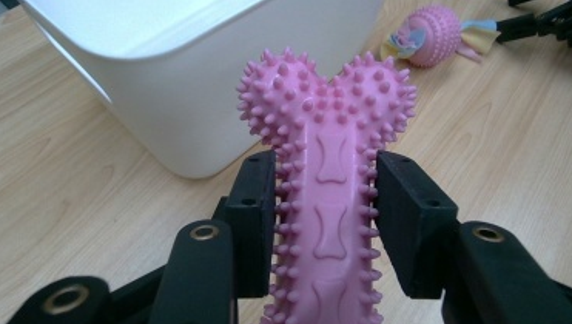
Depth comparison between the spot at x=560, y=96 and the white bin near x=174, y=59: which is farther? the spot at x=560, y=96
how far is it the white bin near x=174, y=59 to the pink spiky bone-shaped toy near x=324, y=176 10.5 centimeters
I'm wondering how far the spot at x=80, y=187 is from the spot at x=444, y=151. 31.4 centimeters
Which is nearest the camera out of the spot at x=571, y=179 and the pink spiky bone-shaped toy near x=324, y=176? the pink spiky bone-shaped toy near x=324, y=176
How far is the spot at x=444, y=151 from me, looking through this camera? 30.2 centimeters
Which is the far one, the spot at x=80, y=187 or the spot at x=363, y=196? the spot at x=80, y=187
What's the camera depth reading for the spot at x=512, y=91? 33.8 centimeters
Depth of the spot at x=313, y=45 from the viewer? 24.3 centimeters
